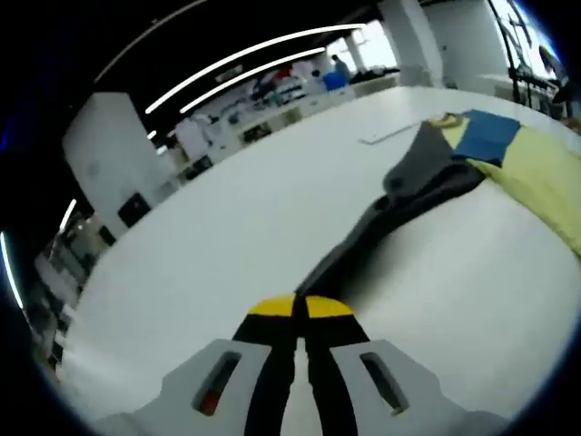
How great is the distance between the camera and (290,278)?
187 mm

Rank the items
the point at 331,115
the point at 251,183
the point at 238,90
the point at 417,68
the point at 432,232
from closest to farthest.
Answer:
the point at 432,232 < the point at 251,183 < the point at 331,115 < the point at 417,68 < the point at 238,90

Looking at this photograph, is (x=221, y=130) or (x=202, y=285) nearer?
(x=202, y=285)

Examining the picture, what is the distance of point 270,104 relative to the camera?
4.828 metres

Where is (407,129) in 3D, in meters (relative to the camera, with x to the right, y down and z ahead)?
(0.245, -0.192, 0.356)

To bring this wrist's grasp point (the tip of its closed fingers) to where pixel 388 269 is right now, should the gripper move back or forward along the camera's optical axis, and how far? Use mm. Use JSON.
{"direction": "forward", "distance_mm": 25}

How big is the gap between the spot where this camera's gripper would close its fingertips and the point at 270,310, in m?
0.037

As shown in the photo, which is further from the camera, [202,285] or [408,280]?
[202,285]

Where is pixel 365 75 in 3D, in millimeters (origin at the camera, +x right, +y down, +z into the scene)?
(923, -1908, 2043)

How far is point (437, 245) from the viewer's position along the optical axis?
5.54 inches

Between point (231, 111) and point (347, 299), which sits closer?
point (347, 299)

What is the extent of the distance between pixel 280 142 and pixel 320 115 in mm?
285

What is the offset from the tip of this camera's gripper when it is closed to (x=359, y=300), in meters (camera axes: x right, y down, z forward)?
(0.052, 0.018, 0.015)

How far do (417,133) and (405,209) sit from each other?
0.235 meters

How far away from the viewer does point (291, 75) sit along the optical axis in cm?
491.9

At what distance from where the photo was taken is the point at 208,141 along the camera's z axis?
6.067ft

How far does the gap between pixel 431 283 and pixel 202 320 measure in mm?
235

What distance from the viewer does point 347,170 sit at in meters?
0.309

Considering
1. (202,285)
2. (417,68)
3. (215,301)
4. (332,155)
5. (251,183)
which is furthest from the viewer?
(417,68)

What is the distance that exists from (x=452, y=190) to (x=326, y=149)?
0.993 feet

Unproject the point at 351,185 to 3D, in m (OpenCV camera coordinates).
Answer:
(0.077, -0.041, 0.269)

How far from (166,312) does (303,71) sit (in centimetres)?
661.0

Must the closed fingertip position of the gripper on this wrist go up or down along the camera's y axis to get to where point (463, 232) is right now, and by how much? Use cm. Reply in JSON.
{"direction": "up", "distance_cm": 3.3}

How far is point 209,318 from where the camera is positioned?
0.180 metres

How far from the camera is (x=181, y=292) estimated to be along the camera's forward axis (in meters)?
0.235

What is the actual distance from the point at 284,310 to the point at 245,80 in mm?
6483

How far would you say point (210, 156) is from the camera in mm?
1847
